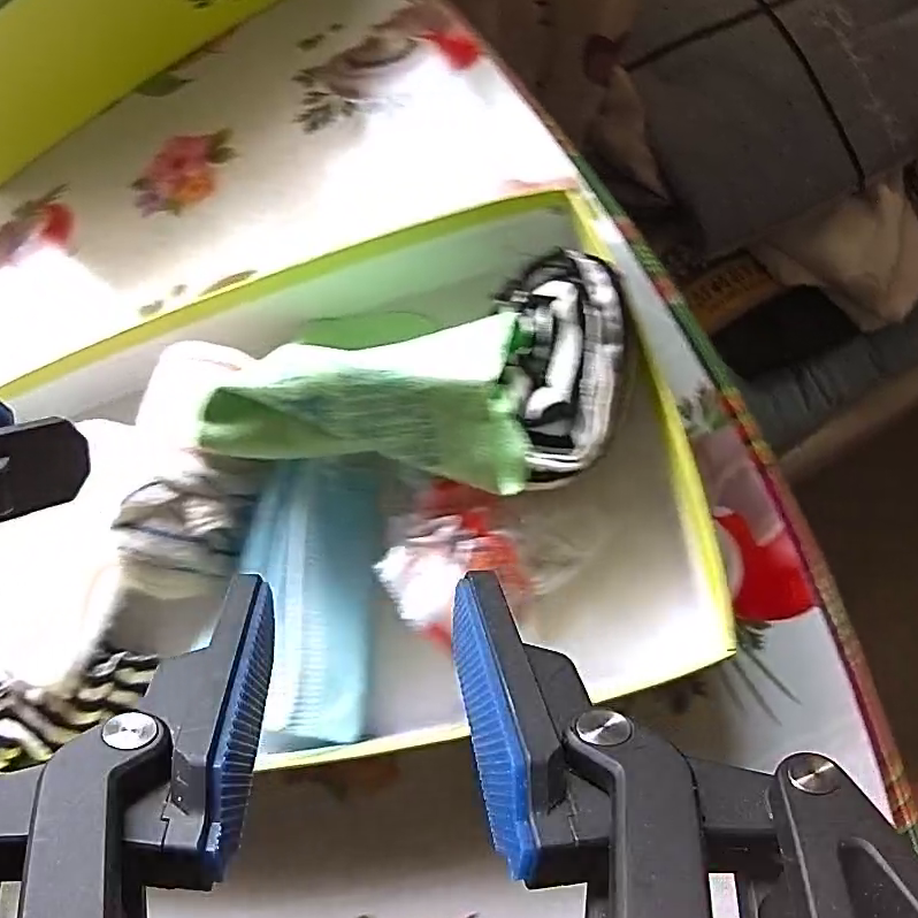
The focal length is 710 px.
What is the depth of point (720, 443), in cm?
20.1
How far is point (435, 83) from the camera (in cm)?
29.6
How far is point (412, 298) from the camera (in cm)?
25.2
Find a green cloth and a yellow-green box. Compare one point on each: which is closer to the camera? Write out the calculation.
Green cloth: at (426, 400), depth: about 18.4 cm
Yellow-green box: at (55, 41), depth: about 31.9 cm
Compare the depths: 18.4 < 31.9
Answer: green cloth
